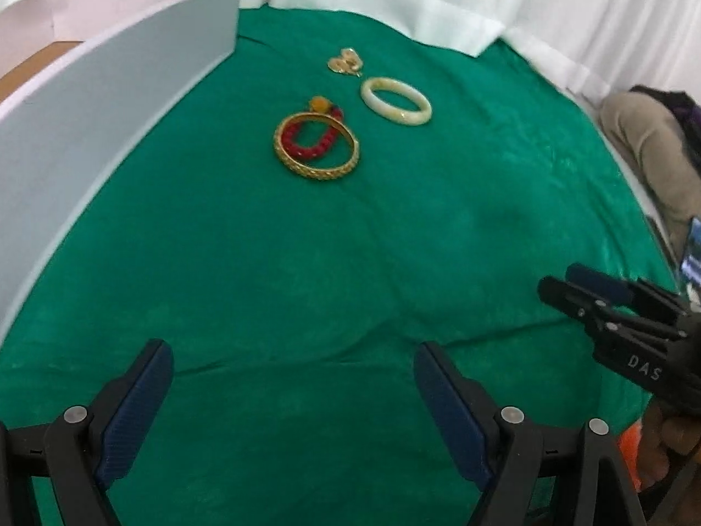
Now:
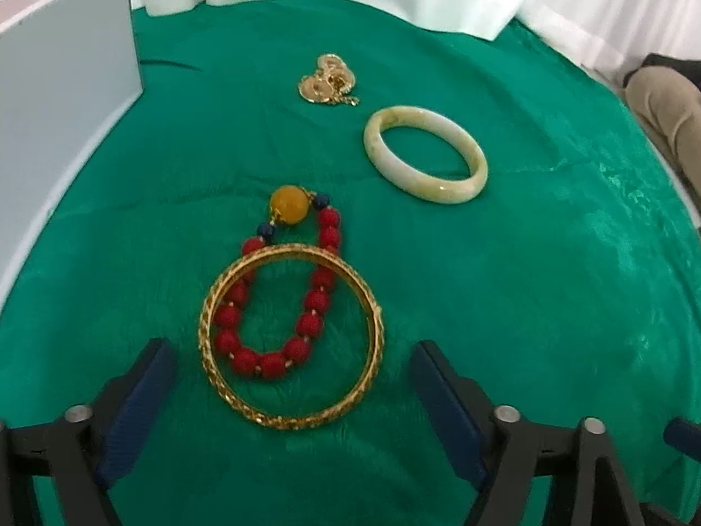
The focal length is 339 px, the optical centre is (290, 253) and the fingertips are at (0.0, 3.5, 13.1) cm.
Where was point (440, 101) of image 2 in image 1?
[413, 82]
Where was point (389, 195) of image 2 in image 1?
[370, 116]
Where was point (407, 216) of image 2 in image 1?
[379, 128]
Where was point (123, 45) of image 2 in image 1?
[232, 22]
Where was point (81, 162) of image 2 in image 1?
[185, 92]
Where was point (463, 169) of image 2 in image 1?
[416, 110]
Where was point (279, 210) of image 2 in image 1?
[312, 109]
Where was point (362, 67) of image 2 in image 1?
[368, 59]
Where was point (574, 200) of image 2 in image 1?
[498, 143]
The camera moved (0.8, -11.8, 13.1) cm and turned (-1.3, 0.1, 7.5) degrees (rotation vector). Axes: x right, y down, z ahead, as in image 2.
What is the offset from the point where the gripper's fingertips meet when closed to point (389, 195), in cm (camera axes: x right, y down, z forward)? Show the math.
Match in image 1: (370, 116)
Lens distortion: too large to triangulate
Depth by eye: about 16.4 cm
Right of the camera: about 5.0 cm
Down from the camera: about -2.9 cm
Offset = (right, down, depth) - fingertips = (5.0, -2.9, 16.4) - (0.0, 3.5, 13.1) = (5.0, -6.4, 3.3) cm
Between the fingers? no
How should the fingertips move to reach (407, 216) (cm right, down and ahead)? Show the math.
Match in image 1: (379, 128)
Lens distortion: too large to triangulate
Depth by eye: about 15.8 cm
Right of the camera: about 5.7 cm
Down from the camera: about -1.8 cm
Offset = (right, down, depth) - fingertips = (5.7, -1.8, 15.8) - (0.0, 3.5, 13.1) = (5.7, -5.3, 2.7) cm
Between the fingers? no
